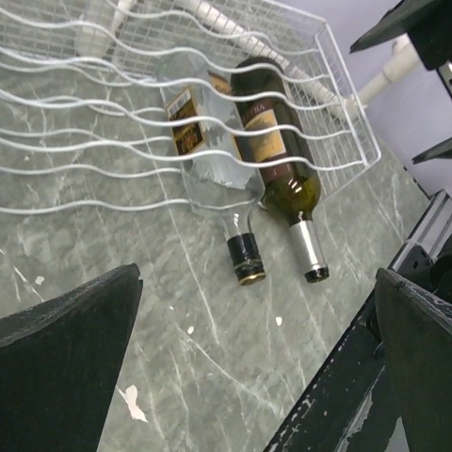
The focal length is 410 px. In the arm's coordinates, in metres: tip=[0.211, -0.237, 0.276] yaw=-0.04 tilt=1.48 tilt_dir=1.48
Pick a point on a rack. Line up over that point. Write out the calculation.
Rack: at (53, 134)
Spot straight below the gripper: (100, 392)
Error right in the image ≈ -0.104 m
Error up in the image ≈ 0.223 m
Image right, in the arm's axes = (cos(yaw), sin(yaw)) = (cos(-0.04), sin(-0.04)) = (0.999, -0.040)
Image up, in the arm's axes = (-sin(yaw), cos(yaw)) = (0.040, 0.999)
Move = error right * image right + error up * image up = -0.104 * (0.999, -0.040) + 0.223 * (0.040, 0.999) = (-0.095, 0.227) m
Target = tip + move = (0.211, -0.237) + (-0.095, 0.227) = (0.116, -0.010) m
Distance to move = sqrt((-0.095)^2 + 0.227^2) = 0.246 m
Lined up before the move (within 0.02 m)? 0.246 >= 0.02, so no
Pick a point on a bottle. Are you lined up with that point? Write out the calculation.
Bottle: at (292, 195)
Spot straight below the gripper: (100, 392)
Error right in the image ≈ 0.147 m
Error up in the image ≈ 0.222 m
Image right, in the arm's axes = (cos(yaw), sin(yaw)) = (cos(-0.04), sin(-0.04)) = (0.999, -0.040)
Image up, in the arm's axes = (-sin(yaw), cos(yaw)) = (0.040, 0.999)
Move = error right * image right + error up * image up = 0.147 * (0.999, -0.040) + 0.222 * (0.040, 0.999) = (0.156, 0.216) m
Target = tip + move = (0.211, -0.237) + (0.156, 0.216) = (0.367, -0.021) m
Distance to move = sqrt(0.156^2 + 0.216^2) = 0.266 m
Lined up (within 0.02 m)? 0.266 >= 0.02, so no
